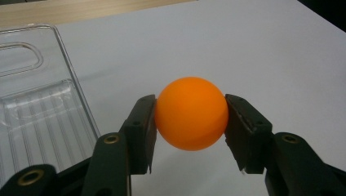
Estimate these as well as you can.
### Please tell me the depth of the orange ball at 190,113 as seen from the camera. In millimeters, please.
71 mm

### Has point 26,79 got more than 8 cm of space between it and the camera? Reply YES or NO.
YES

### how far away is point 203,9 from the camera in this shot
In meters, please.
0.357 m

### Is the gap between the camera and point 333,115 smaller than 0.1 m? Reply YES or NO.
NO

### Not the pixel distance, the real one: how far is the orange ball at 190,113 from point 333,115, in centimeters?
30.6 cm

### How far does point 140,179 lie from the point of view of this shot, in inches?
6.6 in

